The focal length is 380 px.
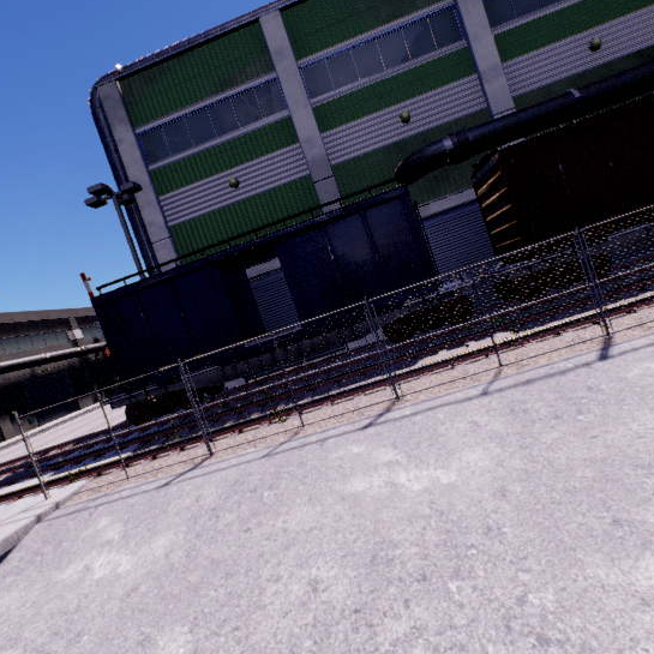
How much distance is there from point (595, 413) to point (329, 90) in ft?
54.8

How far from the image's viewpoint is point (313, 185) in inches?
670

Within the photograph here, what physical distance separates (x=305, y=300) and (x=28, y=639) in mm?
9357

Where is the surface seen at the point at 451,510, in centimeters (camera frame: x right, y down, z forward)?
(140, 204, 431)

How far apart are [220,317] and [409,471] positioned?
29.7 feet

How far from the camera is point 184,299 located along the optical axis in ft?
42.1

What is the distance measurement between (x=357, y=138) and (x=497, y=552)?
54.8 ft

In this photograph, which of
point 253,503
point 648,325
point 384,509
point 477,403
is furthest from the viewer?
point 648,325

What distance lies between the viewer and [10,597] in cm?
596

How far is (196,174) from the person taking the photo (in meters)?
17.6

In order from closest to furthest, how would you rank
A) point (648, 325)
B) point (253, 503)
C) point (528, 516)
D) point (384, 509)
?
1. point (528, 516)
2. point (384, 509)
3. point (253, 503)
4. point (648, 325)

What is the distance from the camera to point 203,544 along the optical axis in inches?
214

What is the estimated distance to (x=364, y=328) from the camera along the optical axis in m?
12.4

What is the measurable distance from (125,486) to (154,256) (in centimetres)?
1328

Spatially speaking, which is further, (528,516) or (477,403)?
(477,403)

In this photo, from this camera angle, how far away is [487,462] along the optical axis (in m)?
4.98

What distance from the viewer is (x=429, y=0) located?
51.7 feet

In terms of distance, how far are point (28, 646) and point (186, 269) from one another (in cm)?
987

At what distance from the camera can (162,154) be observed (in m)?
17.8

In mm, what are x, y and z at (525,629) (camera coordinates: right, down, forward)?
(1407, 2141, 2750)

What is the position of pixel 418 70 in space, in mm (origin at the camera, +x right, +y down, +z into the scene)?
(3909, -11003, 16073)

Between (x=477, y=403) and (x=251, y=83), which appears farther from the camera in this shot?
(x=251, y=83)
